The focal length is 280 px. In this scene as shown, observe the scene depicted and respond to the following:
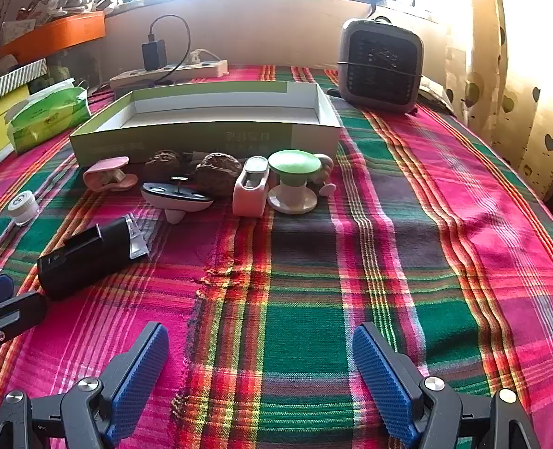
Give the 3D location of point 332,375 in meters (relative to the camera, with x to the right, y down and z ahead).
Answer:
(0.024, 0.062, 0.105)

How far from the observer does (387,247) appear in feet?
0.529

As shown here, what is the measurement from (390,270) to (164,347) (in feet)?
0.403

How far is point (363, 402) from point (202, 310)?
83 millimetres

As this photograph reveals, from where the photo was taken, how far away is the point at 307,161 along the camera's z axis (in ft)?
0.570

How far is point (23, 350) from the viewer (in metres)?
0.094

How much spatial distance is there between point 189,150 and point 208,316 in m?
0.147

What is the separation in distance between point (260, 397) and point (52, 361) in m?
0.104

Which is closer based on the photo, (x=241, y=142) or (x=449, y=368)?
(x=449, y=368)

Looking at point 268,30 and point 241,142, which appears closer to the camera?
point 241,142

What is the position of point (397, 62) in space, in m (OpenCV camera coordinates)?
(0.167, -0.224, 0.316)

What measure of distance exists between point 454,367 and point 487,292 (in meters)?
0.062

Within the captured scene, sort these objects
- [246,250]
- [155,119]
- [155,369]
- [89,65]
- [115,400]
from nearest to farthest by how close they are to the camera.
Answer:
[115,400] → [155,369] → [246,250] → [155,119] → [89,65]

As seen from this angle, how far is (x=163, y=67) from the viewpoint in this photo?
0.514 m

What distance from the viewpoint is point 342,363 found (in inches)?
4.27

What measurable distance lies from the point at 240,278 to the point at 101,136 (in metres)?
0.183

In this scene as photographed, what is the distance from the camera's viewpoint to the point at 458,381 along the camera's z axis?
0.322ft

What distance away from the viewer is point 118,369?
7.1 centimetres

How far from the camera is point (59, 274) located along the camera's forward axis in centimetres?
11.6

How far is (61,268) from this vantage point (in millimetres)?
117

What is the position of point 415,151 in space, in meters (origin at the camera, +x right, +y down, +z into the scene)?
(0.149, -0.080, 0.272)

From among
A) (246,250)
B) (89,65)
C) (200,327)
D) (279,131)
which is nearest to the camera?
(200,327)

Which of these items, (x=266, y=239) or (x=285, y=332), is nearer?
(x=285, y=332)
